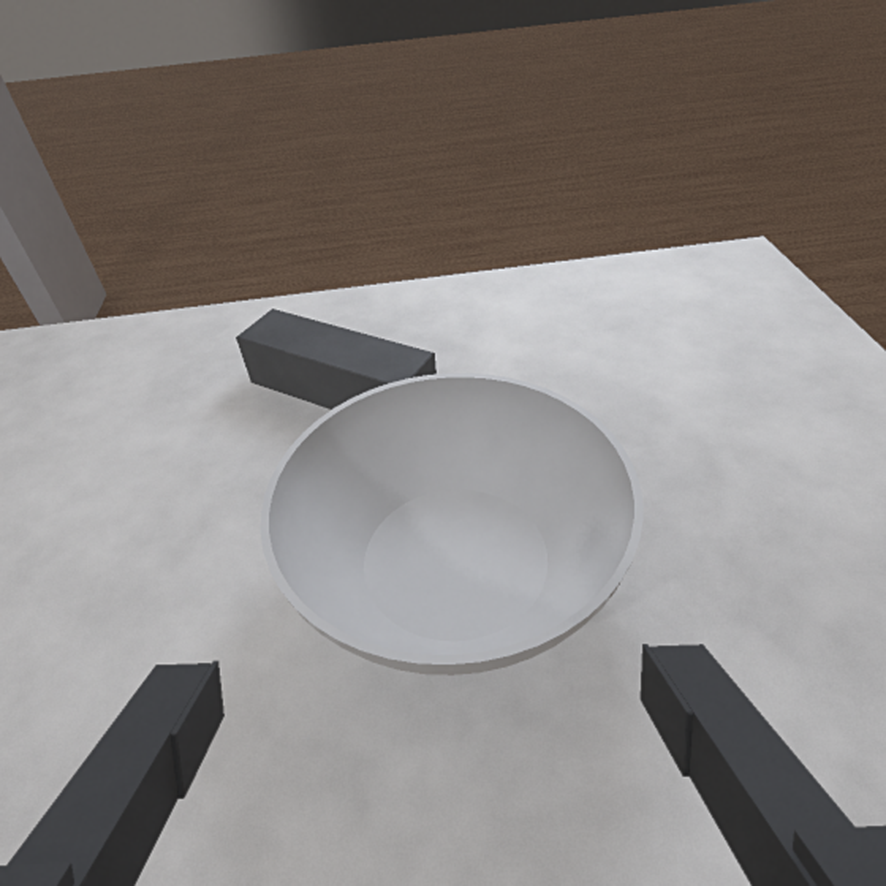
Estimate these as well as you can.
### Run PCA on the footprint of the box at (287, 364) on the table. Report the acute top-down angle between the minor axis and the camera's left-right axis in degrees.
58

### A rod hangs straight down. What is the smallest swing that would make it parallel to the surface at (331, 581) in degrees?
43

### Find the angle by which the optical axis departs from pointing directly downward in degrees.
46

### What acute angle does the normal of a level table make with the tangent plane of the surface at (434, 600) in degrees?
90

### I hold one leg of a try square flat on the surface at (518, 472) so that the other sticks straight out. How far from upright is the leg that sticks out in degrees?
45

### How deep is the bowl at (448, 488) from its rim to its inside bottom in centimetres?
5.7

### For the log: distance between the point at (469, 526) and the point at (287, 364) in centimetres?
18.1

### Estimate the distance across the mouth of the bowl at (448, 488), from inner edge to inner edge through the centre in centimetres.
17.7

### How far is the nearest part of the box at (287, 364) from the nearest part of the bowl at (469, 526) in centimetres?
2.1

